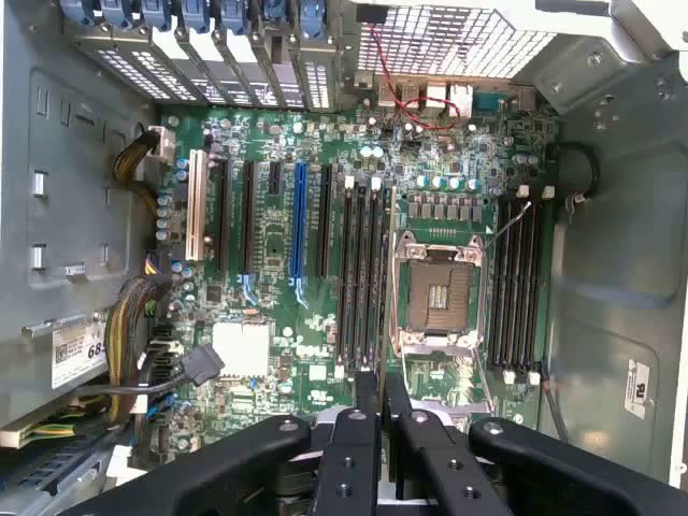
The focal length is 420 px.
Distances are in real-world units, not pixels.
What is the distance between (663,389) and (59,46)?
37.4 cm

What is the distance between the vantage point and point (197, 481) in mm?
79

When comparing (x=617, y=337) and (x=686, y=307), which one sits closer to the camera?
(x=686, y=307)

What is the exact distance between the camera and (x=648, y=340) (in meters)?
0.237

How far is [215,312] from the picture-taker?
13.49 inches

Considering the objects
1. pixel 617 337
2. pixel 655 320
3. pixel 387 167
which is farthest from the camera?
pixel 387 167

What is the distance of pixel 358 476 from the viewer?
80 mm

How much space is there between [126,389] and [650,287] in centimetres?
31.4

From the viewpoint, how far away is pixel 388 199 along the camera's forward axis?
0.337m

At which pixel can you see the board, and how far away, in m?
(311, 366), 0.344 m

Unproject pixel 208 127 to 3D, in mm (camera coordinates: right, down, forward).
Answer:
(-107, -108, 335)

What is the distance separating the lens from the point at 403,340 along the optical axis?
1.121 feet

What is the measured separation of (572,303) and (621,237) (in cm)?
7.2

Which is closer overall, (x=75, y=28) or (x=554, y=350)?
(x=75, y=28)

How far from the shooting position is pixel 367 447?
9.3cm

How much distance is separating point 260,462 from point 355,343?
0.254m

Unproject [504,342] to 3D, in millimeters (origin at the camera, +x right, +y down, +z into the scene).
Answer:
(132, 65, 345)

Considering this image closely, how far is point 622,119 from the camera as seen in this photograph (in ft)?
0.854
